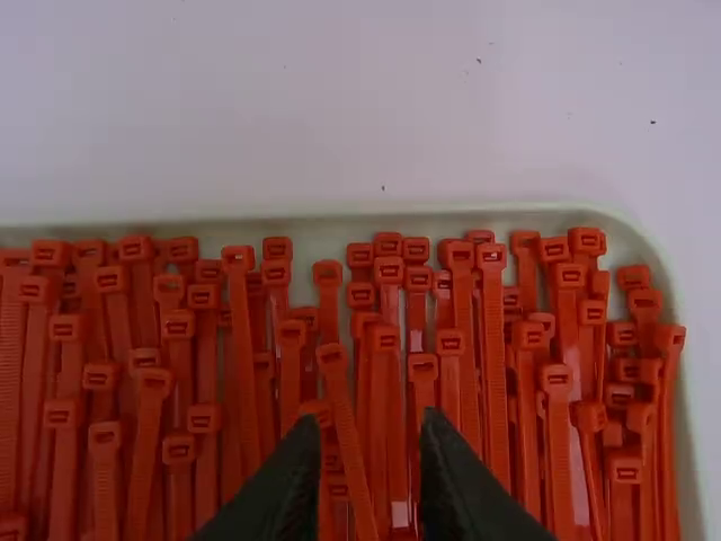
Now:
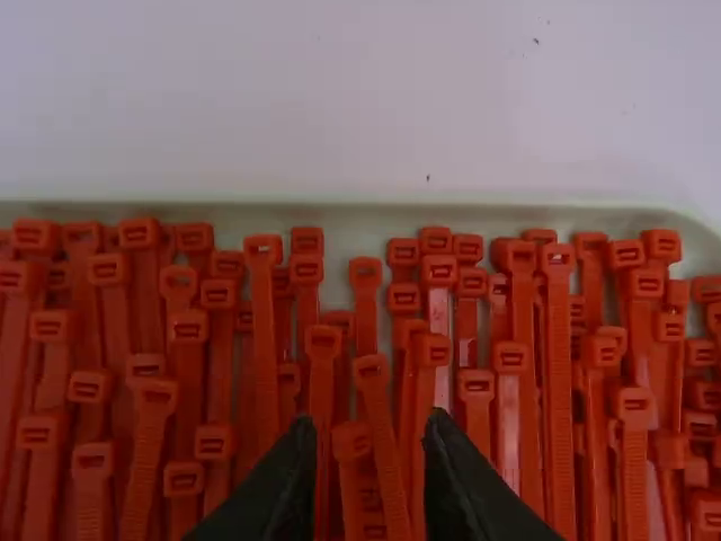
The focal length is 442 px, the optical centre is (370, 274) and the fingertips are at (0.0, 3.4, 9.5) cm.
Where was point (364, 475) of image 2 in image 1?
[329, 443]
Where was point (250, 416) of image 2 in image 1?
[233, 397]
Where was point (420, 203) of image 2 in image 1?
[373, 212]
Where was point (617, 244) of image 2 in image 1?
[546, 241]
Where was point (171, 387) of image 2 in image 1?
[166, 374]
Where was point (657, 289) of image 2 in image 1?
[578, 279]
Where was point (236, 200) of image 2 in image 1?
[214, 216]
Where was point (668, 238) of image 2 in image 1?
[590, 235]
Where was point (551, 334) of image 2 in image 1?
[486, 321]
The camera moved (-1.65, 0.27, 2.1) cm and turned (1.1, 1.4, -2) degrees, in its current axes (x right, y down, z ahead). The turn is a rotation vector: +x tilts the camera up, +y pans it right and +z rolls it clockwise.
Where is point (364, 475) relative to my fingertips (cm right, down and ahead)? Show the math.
Match in image 1: (329, 443)
Lens distortion: small
With the camera's turn undone = (329, 443) rotated by (-1.1, -1.4, 2) degrees = (312, 452)
Parallax in x = 312 − 364 = -52 px
Pixels from centre = 312 − 370 = -58 px
Depth = (focal length × move right − pixels from centre × move ahead) / parallax = (442 × (-1.65) − (-58) × 2.1) / (-52) = (-729.3 − (-121.8)) / (-52) = -607.5 / (-52) = 11.7 cm
Right of the camera = (x − centre x) × depth / focal length = (364 − 370) × 11.7 / 442 = -0.2 cm
Down from the camera = (y − centre y) × depth / focal length = (475 − 274) × 11.7 / 442 = 5.3 cm
From the fingertips = (right, down, depth) − fingertips = (-0.2, 5.3, 11.7) − (0.0, 3.4, 9.5) = (-0.2, 1.9, 2.2) cm
Between the fingers? no
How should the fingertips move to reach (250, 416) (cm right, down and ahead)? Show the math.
Match in image 1: (233, 397)
Lens distortion: small
With the camera's turn undone = (233, 397) rotated by (-1.1, -1.4, 2) degrees = (216, 402)
Parallax in x = 216 − 250 = -34 px
Pixels from centre = 216 − 370 = -154 px
Depth = (focal length × move right − pixels from centre × move ahead) / parallax = (442 × (-1.65) − (-154) × 2.1) / (-34) = (-729.3 − (-323.4)) / (-34) = -405.9 / (-34) = 11.9 cm
Right of the camera = (x − centre x) × depth / focal length = (250 − 370) × 11.9 / 442 = -3.2 cm
Down from the camera = (y − centre y) × depth / focal length = (416 − 274) × 11.9 / 442 = 3.8 cm
From the fingertips = (right, down, depth) − fingertips = (-3.2, 3.8, 11.9) − (0.0, 3.4, 9.5) = (-3.2, 0.4, 2.4) cm
Between the fingers? no
